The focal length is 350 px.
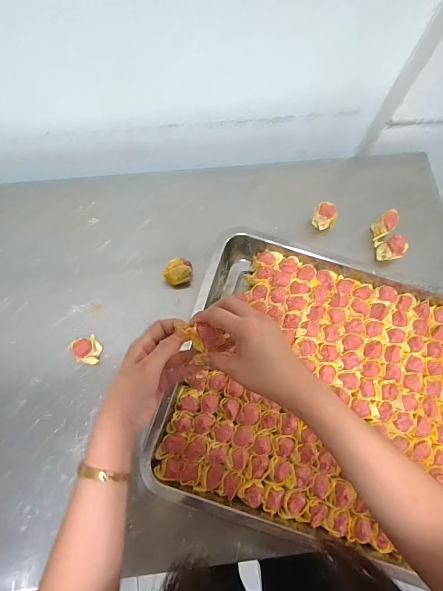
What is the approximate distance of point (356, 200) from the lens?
662mm

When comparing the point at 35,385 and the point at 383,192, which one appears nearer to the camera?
the point at 35,385

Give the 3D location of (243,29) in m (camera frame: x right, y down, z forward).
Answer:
(0.030, -0.376, 0.552)

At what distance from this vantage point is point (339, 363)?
19.75 inches

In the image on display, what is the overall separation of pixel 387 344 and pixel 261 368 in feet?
0.897

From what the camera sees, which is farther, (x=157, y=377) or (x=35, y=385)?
(x=35, y=385)

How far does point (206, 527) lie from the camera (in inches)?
17.35

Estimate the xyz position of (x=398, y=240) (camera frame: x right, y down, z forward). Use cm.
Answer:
(27.1, -8.0, 56.8)

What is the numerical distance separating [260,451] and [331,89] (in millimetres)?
560

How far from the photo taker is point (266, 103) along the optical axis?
611 millimetres

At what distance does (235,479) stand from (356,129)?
0.598 m

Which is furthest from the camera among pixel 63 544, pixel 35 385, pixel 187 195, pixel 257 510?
pixel 187 195

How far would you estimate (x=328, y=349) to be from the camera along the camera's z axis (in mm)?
506

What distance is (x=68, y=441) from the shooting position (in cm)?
46.6

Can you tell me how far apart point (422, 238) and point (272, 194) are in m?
0.260

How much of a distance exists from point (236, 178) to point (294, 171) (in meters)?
0.112

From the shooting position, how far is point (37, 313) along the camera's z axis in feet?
1.730

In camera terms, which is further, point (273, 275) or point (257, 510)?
point (273, 275)

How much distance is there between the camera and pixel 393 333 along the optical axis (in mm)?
521

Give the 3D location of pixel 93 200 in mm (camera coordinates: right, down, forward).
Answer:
(-217, -155, 607)

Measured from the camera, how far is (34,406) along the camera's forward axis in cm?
47.7

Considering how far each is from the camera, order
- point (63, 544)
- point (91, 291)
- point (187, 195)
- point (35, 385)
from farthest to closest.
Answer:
point (187, 195), point (91, 291), point (35, 385), point (63, 544)

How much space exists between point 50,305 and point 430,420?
57.2 centimetres
